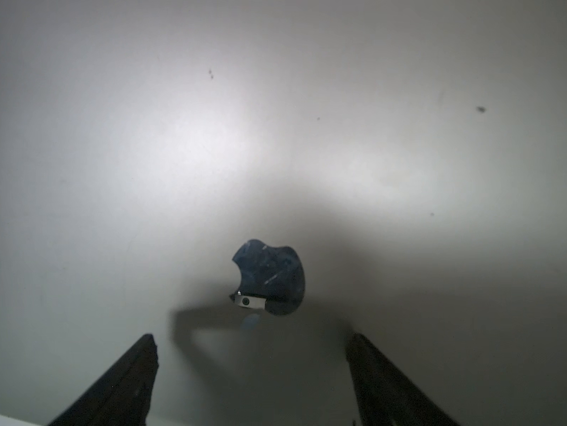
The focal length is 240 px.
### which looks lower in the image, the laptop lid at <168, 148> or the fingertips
the fingertips

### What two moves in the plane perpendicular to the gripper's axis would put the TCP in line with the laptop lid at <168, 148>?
3.3 cm to the left, 6.7 cm up

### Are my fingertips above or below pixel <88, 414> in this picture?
above

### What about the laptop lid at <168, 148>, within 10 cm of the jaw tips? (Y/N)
Y

